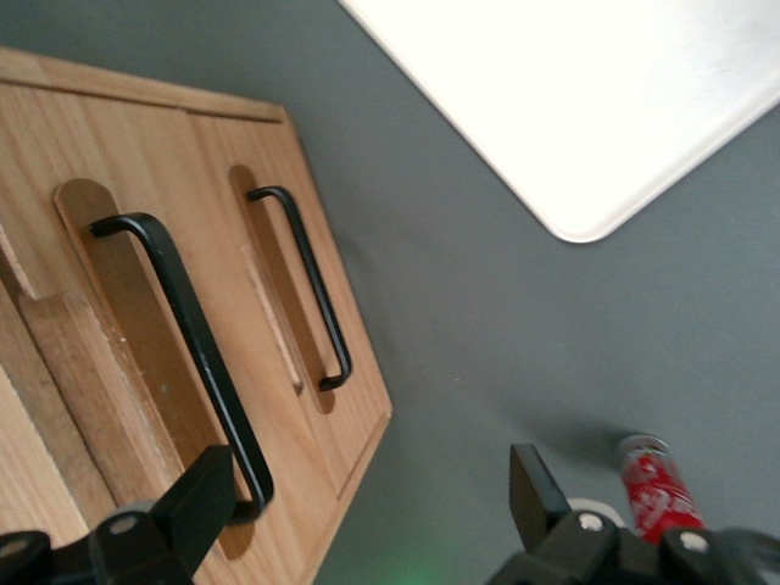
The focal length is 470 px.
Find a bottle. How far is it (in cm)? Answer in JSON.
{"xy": [658, 494], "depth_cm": 39.7}
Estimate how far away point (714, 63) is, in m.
0.369
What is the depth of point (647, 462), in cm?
43.9
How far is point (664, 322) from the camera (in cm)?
43.8
